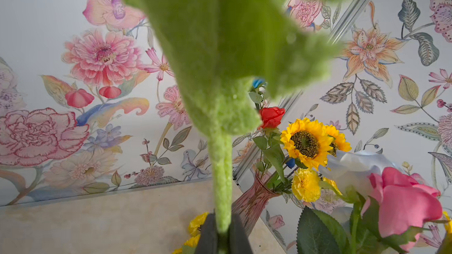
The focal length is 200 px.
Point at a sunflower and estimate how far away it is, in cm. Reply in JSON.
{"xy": [306, 140], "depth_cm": 37.2}
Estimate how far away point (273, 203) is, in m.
0.877
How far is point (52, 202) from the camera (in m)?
0.450
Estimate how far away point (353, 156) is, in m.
0.221
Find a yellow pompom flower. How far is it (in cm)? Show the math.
Position in the image: (306, 187)
Edges: (291, 185), (319, 185)
Size in pixels = 319 - 291 = 28 px
True size ≈ 6.2 cm
Distance from the camera = focal length · true size / size in pixels = 200 · 6.2 / 28 = 44.3 cm
